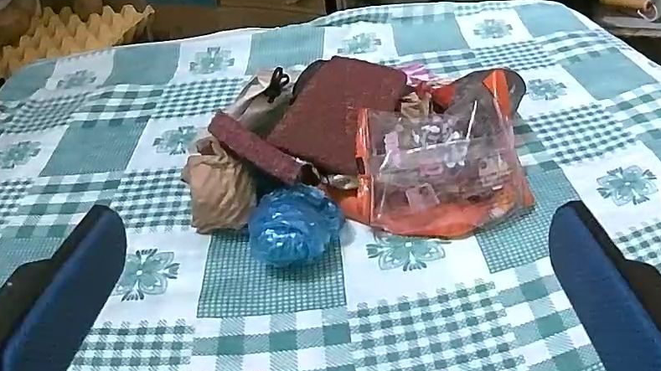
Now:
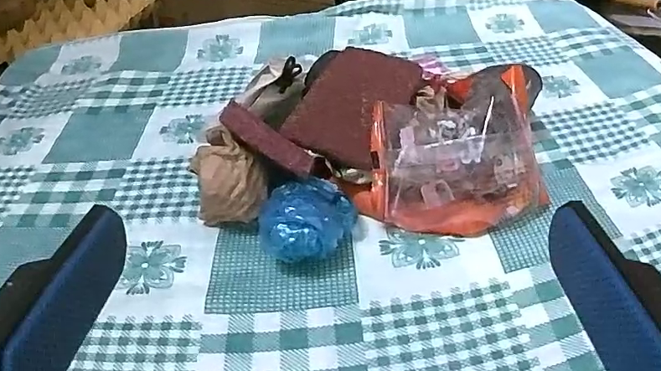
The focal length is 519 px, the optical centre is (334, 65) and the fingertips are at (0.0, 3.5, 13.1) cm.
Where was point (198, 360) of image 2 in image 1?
[191, 362]
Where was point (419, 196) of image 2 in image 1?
[404, 200]
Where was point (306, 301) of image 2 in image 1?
[295, 303]
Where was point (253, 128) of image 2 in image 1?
[240, 137]
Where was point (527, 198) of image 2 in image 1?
[511, 199]
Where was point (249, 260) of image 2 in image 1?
[239, 266]
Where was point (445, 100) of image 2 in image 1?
[430, 106]
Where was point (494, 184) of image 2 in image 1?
[479, 187]
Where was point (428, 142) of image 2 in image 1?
[412, 147]
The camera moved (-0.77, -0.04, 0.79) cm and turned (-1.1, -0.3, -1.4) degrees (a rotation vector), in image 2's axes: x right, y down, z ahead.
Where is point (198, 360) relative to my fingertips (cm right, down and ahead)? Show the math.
Match in image 1: (191, 362)
Lens distortion: too large to triangulate
Depth by eye ≈ 21.0 cm
Right of the camera ≈ -6.4 cm
Down from the camera ≈ 13.9 cm
Offset = (right, down, depth) - fingertips = (-6.4, 13.9, 21.0) - (0.0, 3.5, 13.1) = (-6.4, 10.4, 7.9) cm
Between the fingers? no
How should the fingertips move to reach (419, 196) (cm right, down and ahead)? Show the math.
Match in image 1: (404, 200)
Lens distortion: small
Corrected for the turn = (404, 200) rotated by (1.1, 0.3, 1.4) degrees = (403, 191)
Shift in x = 403 - 419 = -16 px
Pixels from centre = 403 - 334 = 69 px
Depth = (focal length · move right - pixels from centre · move ahead) / shift = (519 · (-0.77) - 69 · 0.79) / (-16) = (-399.63 - 54.51) / (-16) = -454.14 / (-16) = 28.4 cm
Right of the camera ≈ 4.8 cm
Down from the camera ≈ 7.4 cm
Offset = (right, down, depth) - fingertips = (4.8, 7.4, 28.4) - (0.0, 3.5, 13.1) = (4.8, 3.9, 15.3) cm
Between the fingers? no
